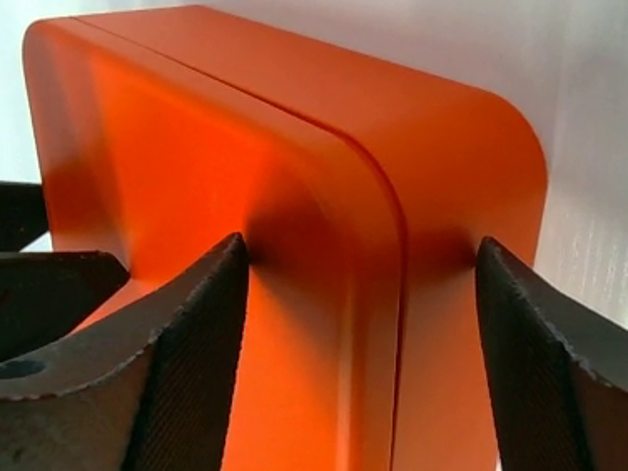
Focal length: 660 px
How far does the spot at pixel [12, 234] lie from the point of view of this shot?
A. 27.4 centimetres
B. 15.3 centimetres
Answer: A
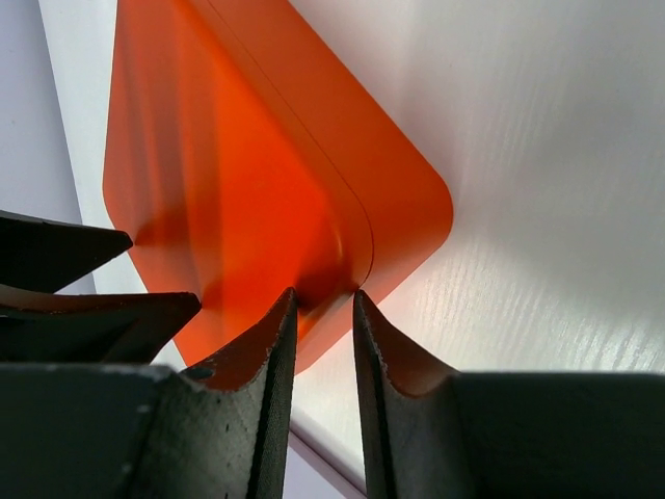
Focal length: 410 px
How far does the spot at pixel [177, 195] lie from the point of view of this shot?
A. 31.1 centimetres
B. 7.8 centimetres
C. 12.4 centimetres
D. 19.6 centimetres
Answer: D
